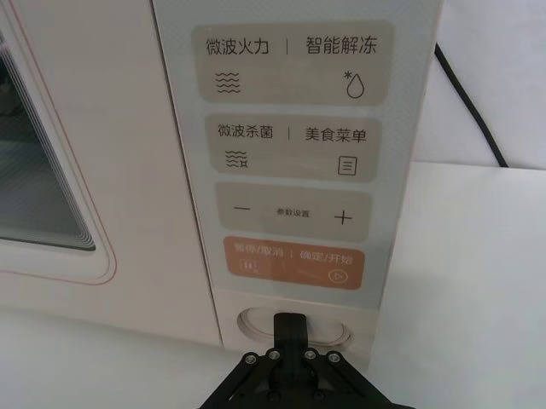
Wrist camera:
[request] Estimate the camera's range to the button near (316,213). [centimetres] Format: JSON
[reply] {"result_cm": 12.5}
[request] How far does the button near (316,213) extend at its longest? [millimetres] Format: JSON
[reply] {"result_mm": 58}
